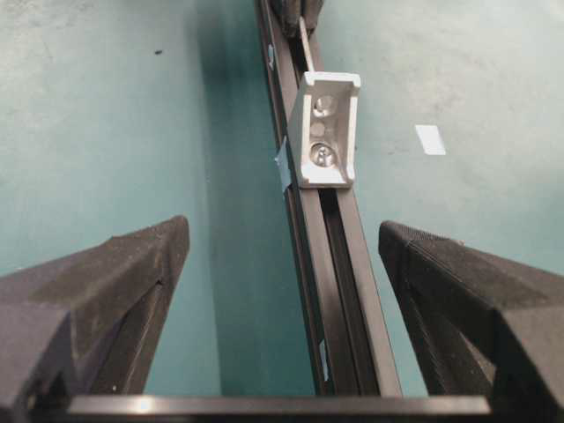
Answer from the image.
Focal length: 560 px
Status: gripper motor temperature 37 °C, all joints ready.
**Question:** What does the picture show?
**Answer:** Dark gripper fingers frame a grey slotted metal bar with a silver bracket on it, resting on a pale greenish surface.

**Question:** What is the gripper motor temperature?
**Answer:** The gripper motor temperature is 37 °C.

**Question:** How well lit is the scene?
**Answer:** The scene is evenly and clearly lit, with soft shadows on the surface.

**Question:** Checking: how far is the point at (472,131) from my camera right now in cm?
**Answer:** ~26.7 centimeters

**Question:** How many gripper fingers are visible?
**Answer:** Two fingers

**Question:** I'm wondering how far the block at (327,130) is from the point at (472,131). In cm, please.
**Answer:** ~10.6 centimeters

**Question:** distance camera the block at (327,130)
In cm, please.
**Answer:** ~19.5 centimeters

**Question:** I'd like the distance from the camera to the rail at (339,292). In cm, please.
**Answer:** ~17.2 centimeters

